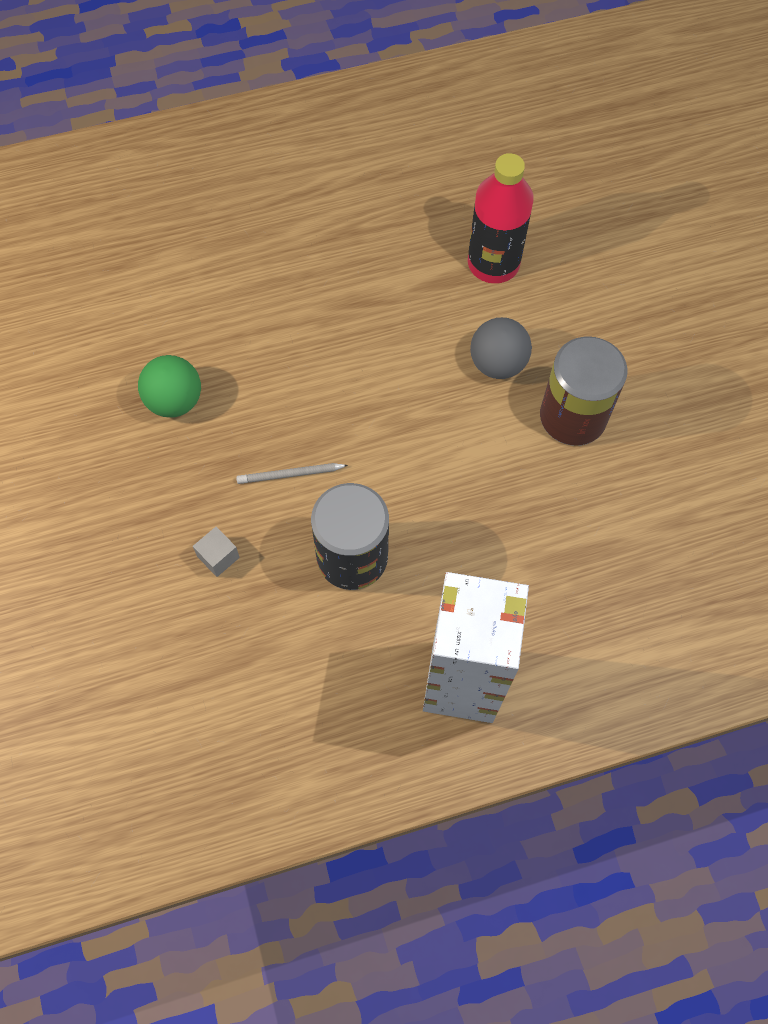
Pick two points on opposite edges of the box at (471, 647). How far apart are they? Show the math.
True size ~ 6.9 cm
Opposite edges: (434, 641), (519, 655)
Size in pixels = sqrt((519 - 434)**2 + (655 - 641)**2) = 86 px
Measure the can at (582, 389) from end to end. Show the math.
True size ~ 12.2 cm
Opposite edges: (565, 443), (600, 338)
Size in pixels = sqrt((600 - 565)**2 + (443 - 338)**2) = 111 px
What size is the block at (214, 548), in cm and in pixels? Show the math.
True size ~ 4.0 cm
Opposite edges: (204, 537), (229, 566)
Size in pixels = sqrt((229 - 204)**2 + (566 - 537)**2) = 38 px
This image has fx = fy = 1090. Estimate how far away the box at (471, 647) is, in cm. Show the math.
Distance from the camera = focal length * true size / size in pixels = 1090 * 6.9 / 86 = 87.5 cm
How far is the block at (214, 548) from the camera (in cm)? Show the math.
Distance from the camera = focal length * true size / size in pixels = 1090 * 4.0 / 38 = 114.7 cm
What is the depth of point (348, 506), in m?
1.033
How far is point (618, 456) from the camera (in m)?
1.177
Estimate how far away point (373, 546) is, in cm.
102.1
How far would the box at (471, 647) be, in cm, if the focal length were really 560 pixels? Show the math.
Distance from the camera = focal length * true size / size in pixels = 560 * 6.9 / 86 = 44.9 cm
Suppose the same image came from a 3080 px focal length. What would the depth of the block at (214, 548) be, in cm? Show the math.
Distance from the camera = focal length * true size / size in pixels = 3080 * 4.0 / 38 = 324.2 cm
